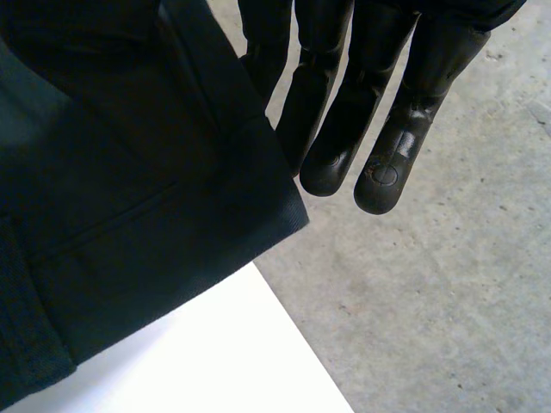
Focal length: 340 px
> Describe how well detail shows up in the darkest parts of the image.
Poorly; the dark areas lose most detail.
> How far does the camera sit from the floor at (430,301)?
The camera is 62.1 cm from the floor at (430,301).
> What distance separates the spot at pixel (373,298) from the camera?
Estimated at 65.3 cm.
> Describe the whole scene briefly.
Black jointed robotic fingers reach in from the top, beside a piece of dark fabric with stitched seams that fills much of the left side. A plain white surface shows at the bottom left, and a mottled grey surface fills the right side.
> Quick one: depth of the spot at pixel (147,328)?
Maybe 40.6 cm.
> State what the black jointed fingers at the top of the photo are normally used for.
Gripping and handling objects.
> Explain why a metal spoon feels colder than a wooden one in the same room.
Metal conducts heat away from your hand faster than wood does.
